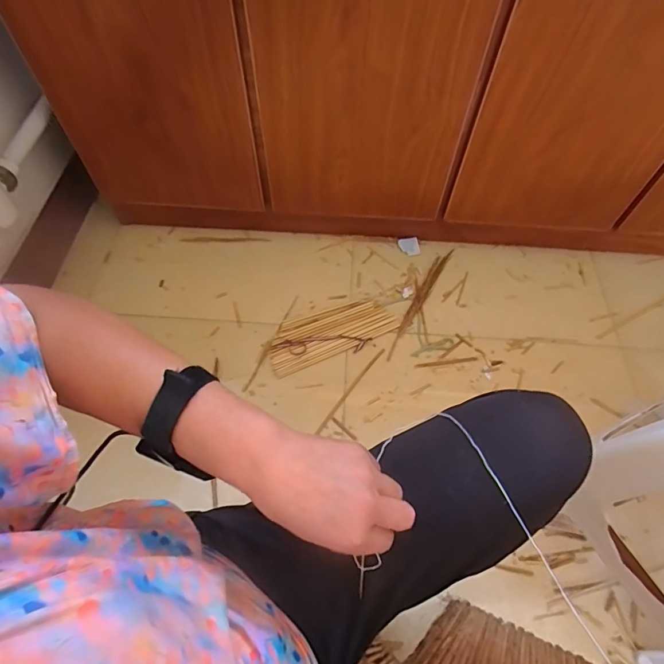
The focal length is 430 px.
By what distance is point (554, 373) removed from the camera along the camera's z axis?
34.10 inches

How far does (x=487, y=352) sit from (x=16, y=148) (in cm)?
93.5

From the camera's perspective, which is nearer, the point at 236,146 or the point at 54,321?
the point at 54,321

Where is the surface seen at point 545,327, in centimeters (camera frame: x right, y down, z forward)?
(45.6, -1.0, 91.9)

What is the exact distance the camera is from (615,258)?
1016mm

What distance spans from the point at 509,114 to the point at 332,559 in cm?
75.4

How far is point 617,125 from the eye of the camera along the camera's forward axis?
75.5 cm

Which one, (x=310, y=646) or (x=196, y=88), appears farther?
(x=196, y=88)

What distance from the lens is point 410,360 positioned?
0.87 meters

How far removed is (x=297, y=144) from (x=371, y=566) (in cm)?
73.0

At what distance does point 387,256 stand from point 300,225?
213 millimetres

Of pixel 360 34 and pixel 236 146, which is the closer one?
pixel 360 34

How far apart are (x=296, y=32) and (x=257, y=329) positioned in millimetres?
522

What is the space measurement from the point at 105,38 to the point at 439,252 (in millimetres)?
757

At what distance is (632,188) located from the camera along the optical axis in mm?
854

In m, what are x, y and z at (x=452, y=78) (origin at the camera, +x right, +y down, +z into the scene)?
(0.195, -0.412, 0.698)

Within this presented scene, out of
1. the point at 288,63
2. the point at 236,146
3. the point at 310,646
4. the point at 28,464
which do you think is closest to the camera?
the point at 28,464

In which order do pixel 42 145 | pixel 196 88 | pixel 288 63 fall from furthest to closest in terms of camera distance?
pixel 196 88
pixel 42 145
pixel 288 63

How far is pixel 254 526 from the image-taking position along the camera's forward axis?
412 millimetres

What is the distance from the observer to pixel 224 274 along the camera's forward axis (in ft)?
3.15

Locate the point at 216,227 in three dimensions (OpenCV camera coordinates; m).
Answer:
(-0.270, -0.243, 1.005)

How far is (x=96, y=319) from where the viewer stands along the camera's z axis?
32.1 centimetres

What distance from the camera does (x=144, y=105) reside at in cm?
87.7
